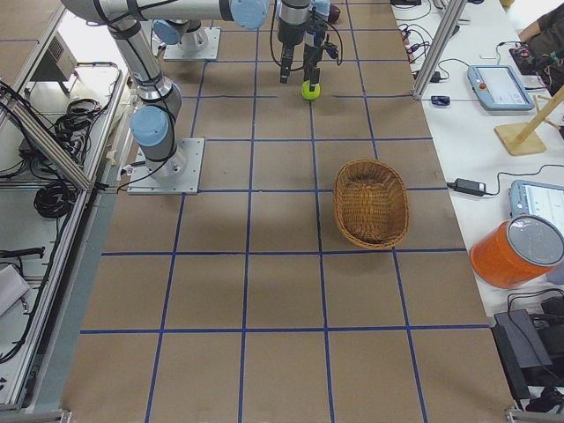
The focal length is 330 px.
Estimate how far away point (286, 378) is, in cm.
88.6
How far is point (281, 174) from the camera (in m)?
1.220
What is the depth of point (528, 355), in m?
0.901
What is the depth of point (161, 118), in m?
1.034
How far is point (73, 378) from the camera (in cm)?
88.6
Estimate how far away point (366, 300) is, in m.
0.985
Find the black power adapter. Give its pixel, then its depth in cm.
(473, 188), 125.3 cm
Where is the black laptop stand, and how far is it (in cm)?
(530, 347), 90.3 cm
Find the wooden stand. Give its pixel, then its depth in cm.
(522, 138), 136.5 cm
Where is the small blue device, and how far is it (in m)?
(437, 100), 1.491 m
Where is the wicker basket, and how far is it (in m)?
(371, 201), 1.136 m
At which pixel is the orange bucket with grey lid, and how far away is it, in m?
(514, 251), 0.924 m
